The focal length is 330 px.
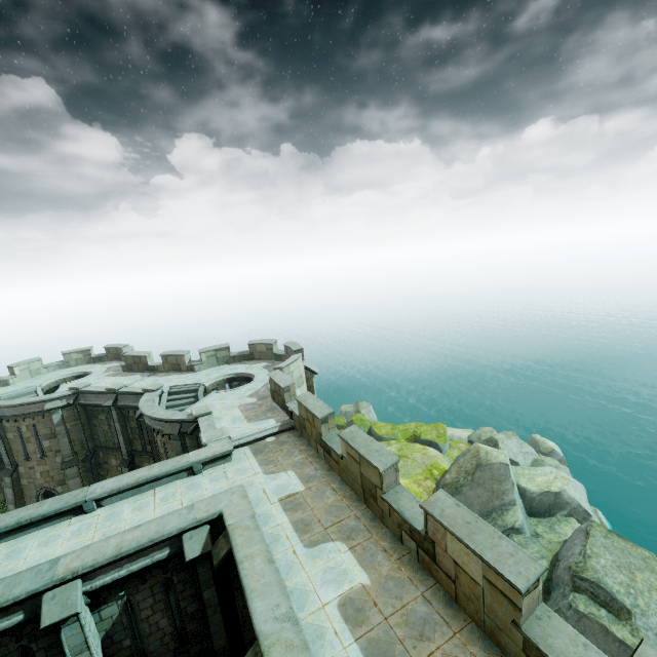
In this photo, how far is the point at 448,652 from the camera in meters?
6.07

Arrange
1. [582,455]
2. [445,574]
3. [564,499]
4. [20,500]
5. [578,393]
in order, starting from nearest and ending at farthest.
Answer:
[445,574] → [564,499] → [20,500] → [582,455] → [578,393]

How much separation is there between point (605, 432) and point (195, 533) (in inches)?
2353

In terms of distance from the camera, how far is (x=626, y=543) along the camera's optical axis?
15867mm

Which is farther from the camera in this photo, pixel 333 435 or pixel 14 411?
pixel 14 411

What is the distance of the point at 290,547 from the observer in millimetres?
8703

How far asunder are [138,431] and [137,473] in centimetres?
1210

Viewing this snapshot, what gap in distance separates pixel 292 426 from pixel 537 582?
419 inches

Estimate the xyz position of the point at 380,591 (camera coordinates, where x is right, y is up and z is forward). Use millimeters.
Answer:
(1150, -5840, 7285)

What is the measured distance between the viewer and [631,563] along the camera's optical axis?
49.6 feet

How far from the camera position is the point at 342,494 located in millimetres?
10453

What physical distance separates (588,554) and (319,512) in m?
14.7

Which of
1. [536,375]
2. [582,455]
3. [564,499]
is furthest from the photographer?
[536,375]

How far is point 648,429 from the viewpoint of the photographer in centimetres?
4994

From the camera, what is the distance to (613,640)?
43.1 feet

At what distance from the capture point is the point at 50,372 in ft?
95.3

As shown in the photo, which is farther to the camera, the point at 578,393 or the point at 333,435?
the point at 578,393

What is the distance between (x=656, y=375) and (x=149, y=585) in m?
94.7

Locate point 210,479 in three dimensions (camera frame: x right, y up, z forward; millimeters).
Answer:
(-4277, -5510, 11953)

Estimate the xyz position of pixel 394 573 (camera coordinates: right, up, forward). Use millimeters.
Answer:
(1546, -5715, 7668)

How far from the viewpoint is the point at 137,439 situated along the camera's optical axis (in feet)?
73.6

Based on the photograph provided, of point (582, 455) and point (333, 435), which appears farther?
point (582, 455)

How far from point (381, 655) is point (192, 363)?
21.4m
